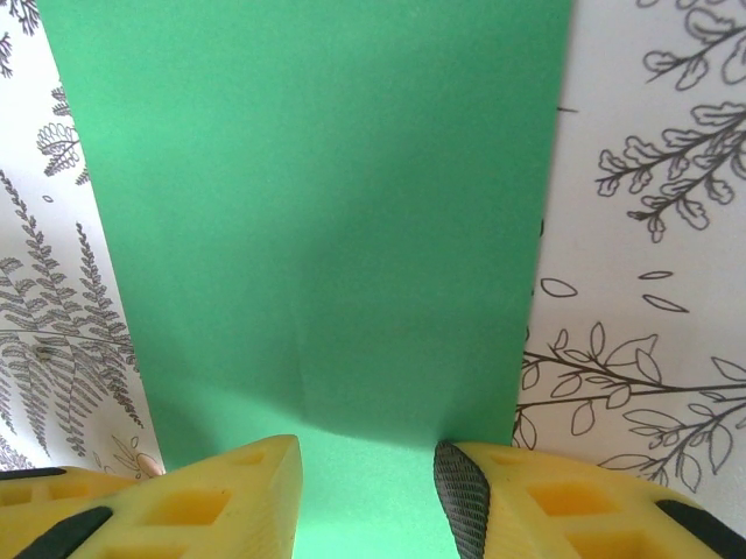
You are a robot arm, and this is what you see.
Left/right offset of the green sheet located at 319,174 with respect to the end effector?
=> 0.011 m to the left
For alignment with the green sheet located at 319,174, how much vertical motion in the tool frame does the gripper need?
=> 0.055 m up
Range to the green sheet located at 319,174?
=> 0.077 m
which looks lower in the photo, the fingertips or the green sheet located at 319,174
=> the fingertips
